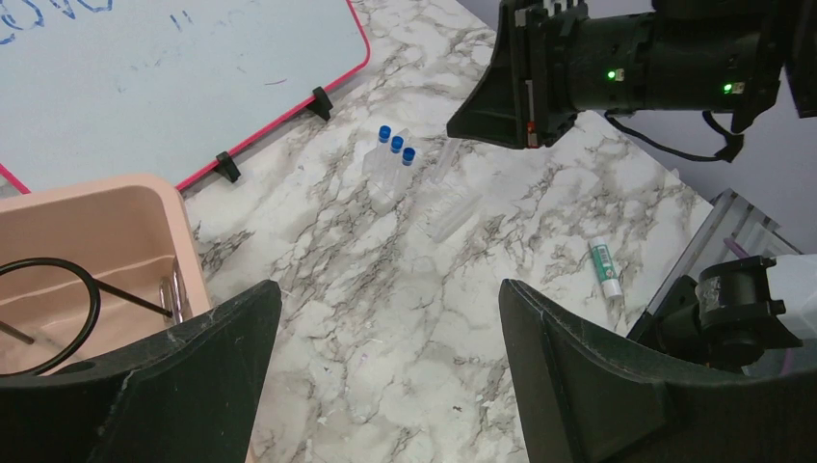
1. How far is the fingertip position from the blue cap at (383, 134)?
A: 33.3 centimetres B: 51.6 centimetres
A
